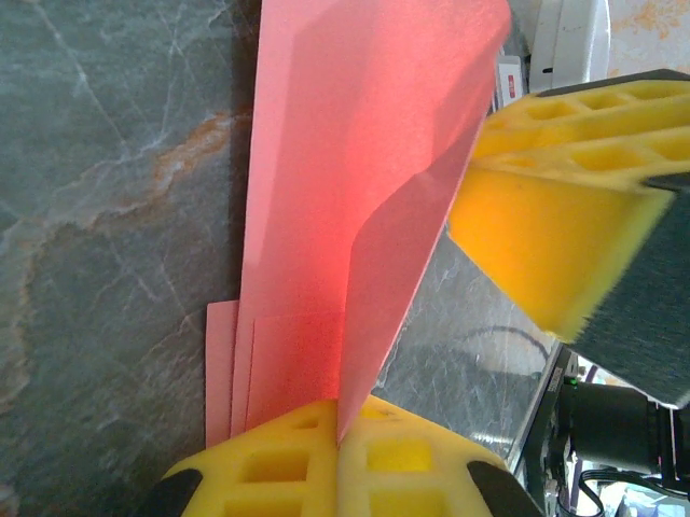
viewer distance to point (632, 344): 0.083 meters.
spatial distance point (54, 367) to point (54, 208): 0.022 meters.
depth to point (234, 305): 0.084 meters.
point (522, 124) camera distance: 0.098 meters.
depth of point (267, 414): 0.090 meters.
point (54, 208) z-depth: 0.059 meters.
